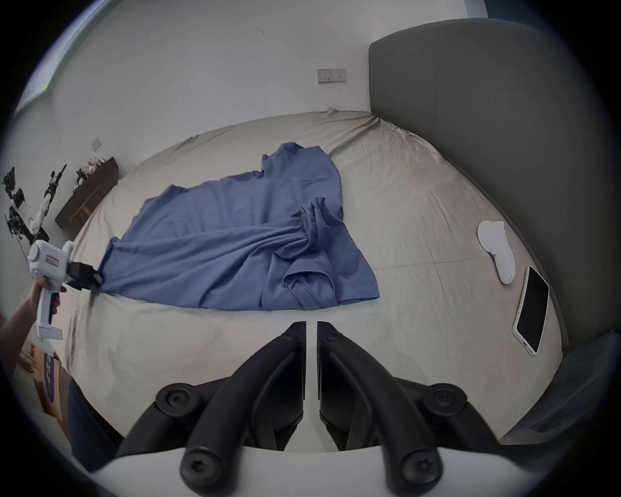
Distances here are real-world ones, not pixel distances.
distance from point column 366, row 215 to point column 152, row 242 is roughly 42.7 cm
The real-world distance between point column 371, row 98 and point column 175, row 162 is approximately 120.0 cm.
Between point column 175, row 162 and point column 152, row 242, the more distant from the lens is point column 175, row 162.
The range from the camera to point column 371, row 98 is 87.2 cm.
